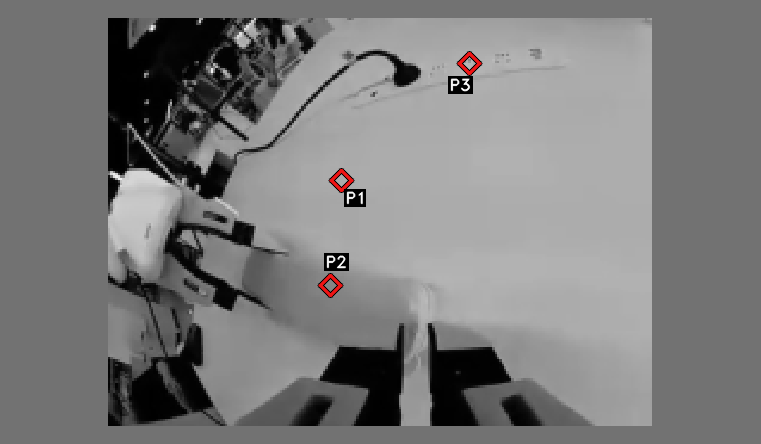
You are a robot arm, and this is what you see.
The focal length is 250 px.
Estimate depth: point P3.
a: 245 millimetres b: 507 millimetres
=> a
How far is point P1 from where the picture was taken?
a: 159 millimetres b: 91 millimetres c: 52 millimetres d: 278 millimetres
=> d
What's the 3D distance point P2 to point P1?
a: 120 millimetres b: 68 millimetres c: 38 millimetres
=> a
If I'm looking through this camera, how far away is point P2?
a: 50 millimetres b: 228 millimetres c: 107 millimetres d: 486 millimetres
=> b
